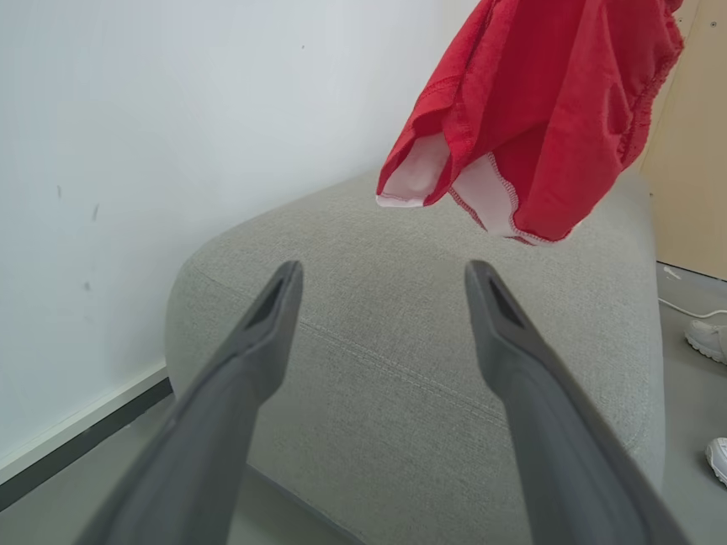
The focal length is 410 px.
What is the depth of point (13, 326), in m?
0.447
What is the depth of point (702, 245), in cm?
131.6
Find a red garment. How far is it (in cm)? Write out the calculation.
Pixel: (528, 125)
Edges: (461, 29), (648, 125)
Size in the image = sqrt((648 - 461)**2 + (125 - 29)**2) = 210 px
Physical size ~ 12.5 cm
Depth = focal length * physical size / size in the image = 410 * 12.5 / 210 = 24.4 cm
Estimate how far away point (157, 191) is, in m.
0.557
